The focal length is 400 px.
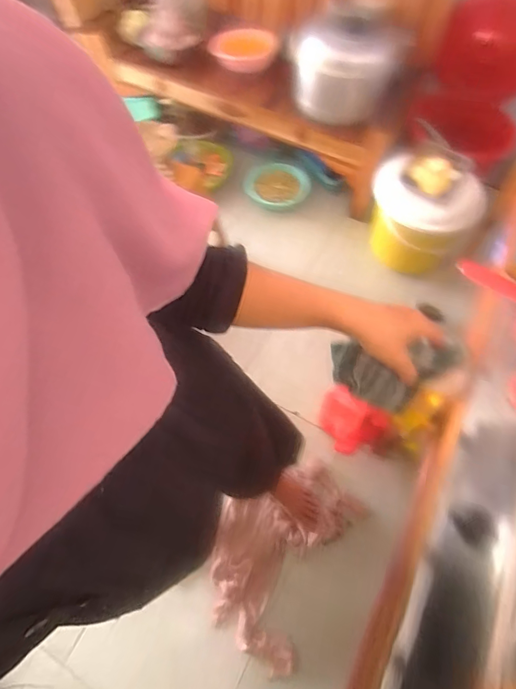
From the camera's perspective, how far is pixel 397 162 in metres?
1.243

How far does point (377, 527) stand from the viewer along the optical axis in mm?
1154

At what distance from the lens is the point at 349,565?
3.749 ft

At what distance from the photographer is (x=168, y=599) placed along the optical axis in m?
1.238

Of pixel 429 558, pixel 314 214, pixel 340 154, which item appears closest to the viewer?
pixel 429 558

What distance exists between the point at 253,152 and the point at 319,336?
42.18 inches

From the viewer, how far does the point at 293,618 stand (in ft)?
3.698

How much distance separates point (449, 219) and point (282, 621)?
122.5cm

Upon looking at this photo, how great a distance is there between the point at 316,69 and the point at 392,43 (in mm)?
350

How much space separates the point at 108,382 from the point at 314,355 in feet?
3.414

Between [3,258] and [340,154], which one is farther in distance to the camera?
[340,154]

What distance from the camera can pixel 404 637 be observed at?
1.693 ft

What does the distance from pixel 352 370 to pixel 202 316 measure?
17.7 centimetres

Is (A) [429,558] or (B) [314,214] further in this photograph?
(B) [314,214]

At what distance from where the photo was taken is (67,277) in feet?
0.578

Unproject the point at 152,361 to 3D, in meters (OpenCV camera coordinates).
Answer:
(-0.057, 0.005, 0.231)

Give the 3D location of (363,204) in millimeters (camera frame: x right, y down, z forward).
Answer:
(447, -600, 1547)

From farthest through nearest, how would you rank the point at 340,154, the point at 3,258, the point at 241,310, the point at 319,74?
the point at 340,154, the point at 319,74, the point at 241,310, the point at 3,258

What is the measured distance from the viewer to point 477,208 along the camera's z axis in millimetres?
1141

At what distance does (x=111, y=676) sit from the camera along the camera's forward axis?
3.724 feet

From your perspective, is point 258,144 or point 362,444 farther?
point 258,144

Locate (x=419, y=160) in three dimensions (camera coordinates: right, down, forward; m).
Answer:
(0.544, -0.628, 1.207)

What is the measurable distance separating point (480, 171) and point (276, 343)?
3.173 feet
